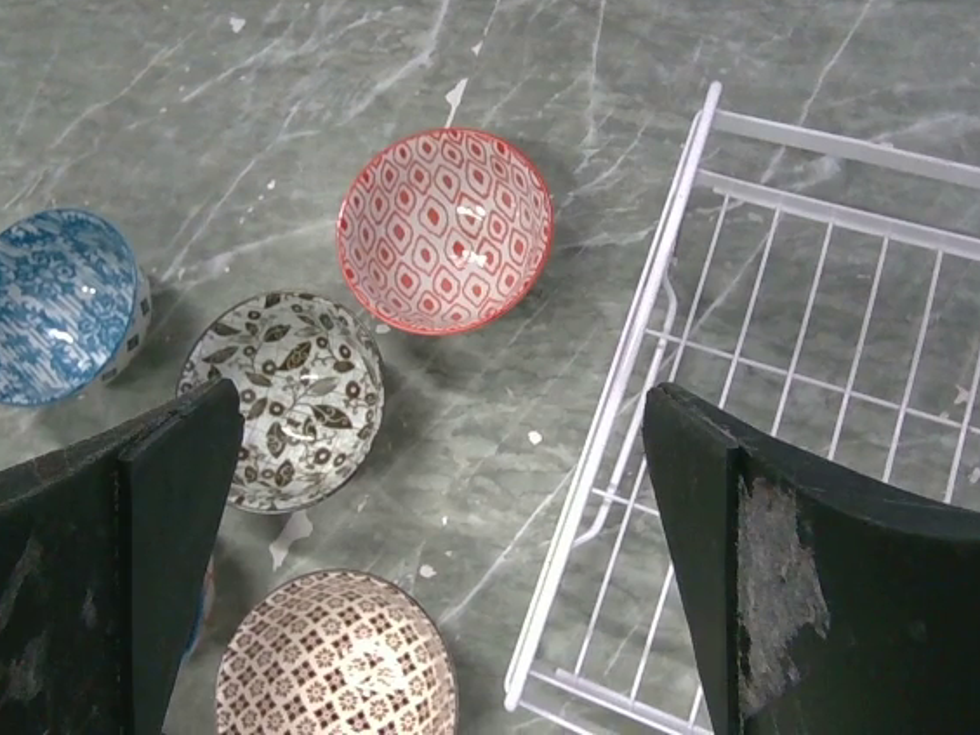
Question: Looking at this photo, which direction (right or left) should the gripper shift to avoid the brown-patterned bowl at pixel x=339, y=655?
1: right 2: left
Answer: 1

Question: Tell me whether the blue bowl at pixel x=54, y=308 needs to go down or up in the image to reach the brown-patterned bowl at pixel x=339, y=655.
1: up 2: down
Answer: 2

Question: To put the blue bowl at pixel x=54, y=308 where the red bowl at pixel x=447, y=214 is, should it go right or left in the photo?
1: right 2: left
Answer: 1

Question: Which vertical direction in the frame gets the brown-patterned bowl at pixel x=339, y=655 over to the red bowl at pixel x=447, y=214?
1: down 2: up
Answer: 2

